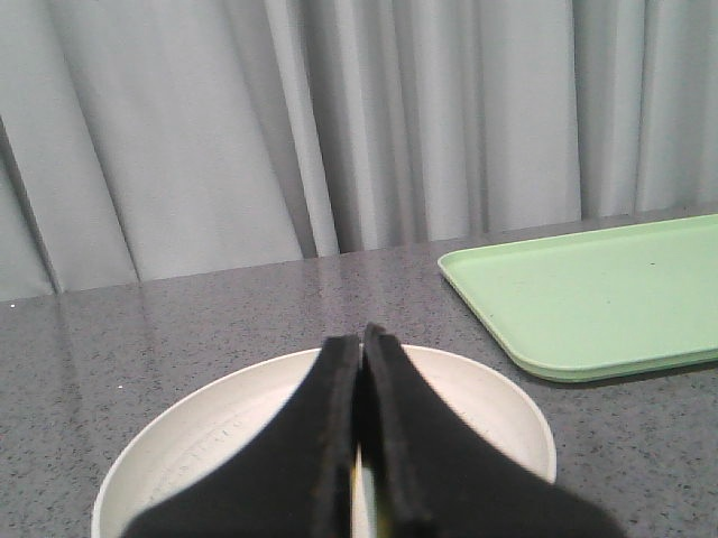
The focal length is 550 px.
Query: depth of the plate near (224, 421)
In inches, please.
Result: about 12.5 inches
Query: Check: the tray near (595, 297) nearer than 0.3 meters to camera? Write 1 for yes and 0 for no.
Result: 0
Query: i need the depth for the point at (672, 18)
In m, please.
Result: about 0.622 meters
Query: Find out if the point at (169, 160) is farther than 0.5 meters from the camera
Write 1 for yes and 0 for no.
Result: 1
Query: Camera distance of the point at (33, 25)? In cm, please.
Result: about 56.2 centimeters
